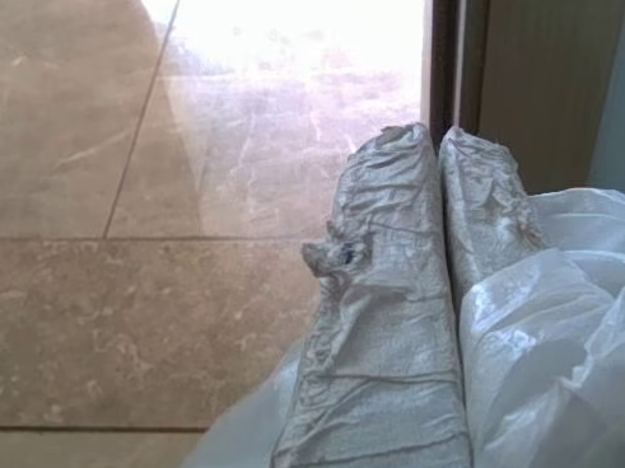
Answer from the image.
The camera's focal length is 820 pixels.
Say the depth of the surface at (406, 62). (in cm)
About 120.8 centimetres.
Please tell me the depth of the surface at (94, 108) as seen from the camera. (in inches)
46.6 inches or so.
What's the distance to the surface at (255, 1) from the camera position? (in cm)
The depth is 133.7 centimetres.
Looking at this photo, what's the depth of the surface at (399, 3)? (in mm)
Approximately 1311 millimetres.
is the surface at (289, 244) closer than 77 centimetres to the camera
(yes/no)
no
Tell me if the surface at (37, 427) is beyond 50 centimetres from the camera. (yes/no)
yes
